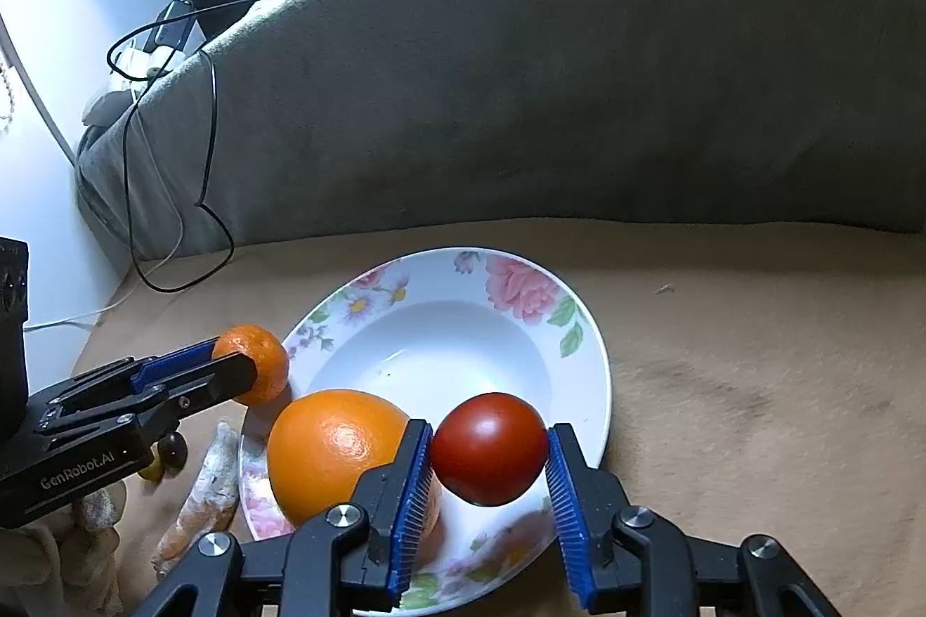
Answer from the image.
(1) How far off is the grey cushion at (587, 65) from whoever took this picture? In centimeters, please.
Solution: The camera is 18.1 centimeters from the grey cushion at (587, 65).
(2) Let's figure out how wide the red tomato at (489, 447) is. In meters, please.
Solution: Around 0.029 meters across.
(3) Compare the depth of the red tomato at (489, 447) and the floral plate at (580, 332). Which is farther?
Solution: It would be the floral plate.
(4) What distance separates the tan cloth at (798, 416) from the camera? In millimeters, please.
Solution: Close to 146 millimeters.
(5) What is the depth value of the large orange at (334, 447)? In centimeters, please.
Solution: Somewhere near 13.1 centimeters.
